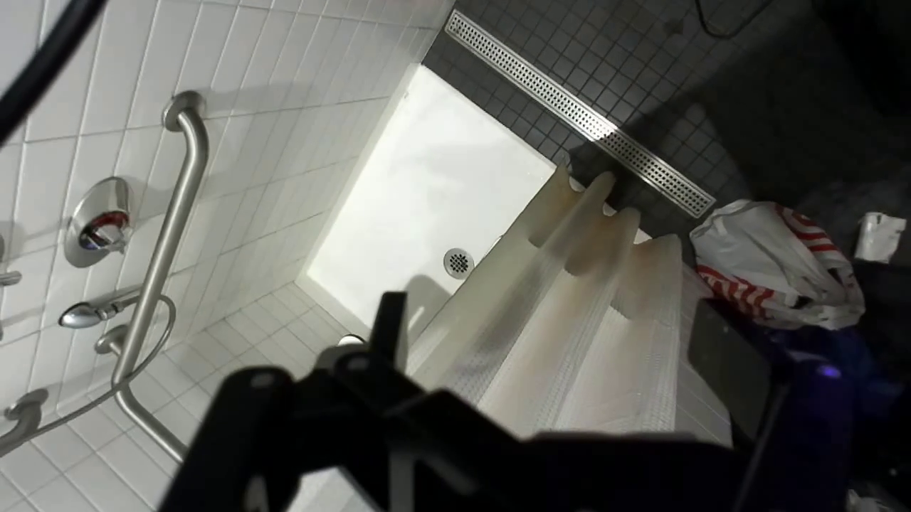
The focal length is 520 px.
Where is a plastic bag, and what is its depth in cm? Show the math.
Pixel: (776, 262)
Opposite edges: (705, 219), (857, 320)
Apparent size = √((857 - 705)² + (320 - 219)²) = 182 px
True size ≈ 45.6 cm
Distance from the camera = focal length · true size / apparent size = 520 · 45.6 / 182 = 130.3 cm
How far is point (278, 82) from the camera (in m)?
1.126
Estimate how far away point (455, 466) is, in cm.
8.0
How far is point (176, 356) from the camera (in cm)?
156.8
